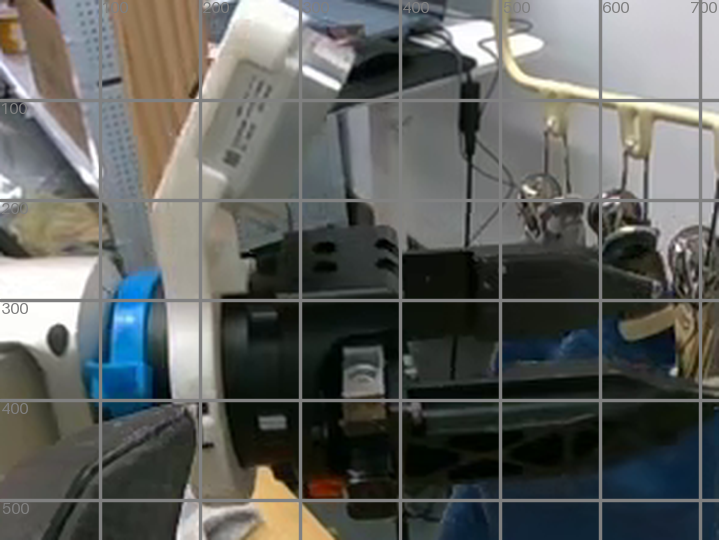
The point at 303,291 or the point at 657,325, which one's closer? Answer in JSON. {"result": "point at 303,291"}
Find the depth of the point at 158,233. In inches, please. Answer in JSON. {"result_in": 8.2}
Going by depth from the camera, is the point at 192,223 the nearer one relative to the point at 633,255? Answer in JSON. {"result": true}
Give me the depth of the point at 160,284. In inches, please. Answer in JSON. {"result_in": 8.9}
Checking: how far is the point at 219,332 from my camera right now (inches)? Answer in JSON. {"result_in": 8.2}
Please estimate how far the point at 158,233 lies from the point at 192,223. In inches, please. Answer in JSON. {"result_in": 0.4}
